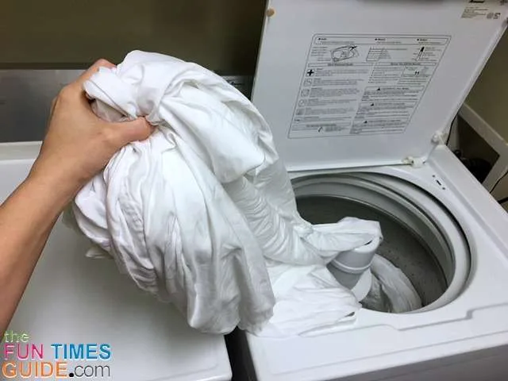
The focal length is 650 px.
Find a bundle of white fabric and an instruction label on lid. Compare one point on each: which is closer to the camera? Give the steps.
Bundle of white fabric: pixel (210, 205), depth ≈ 98.1 cm
Instruction label on lid: pixel (363, 83), depth ≈ 144.0 cm
Comparison: 98.1 < 144.0
Answer: bundle of white fabric
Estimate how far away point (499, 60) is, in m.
1.918
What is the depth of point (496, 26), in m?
1.394
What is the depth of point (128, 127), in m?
0.988
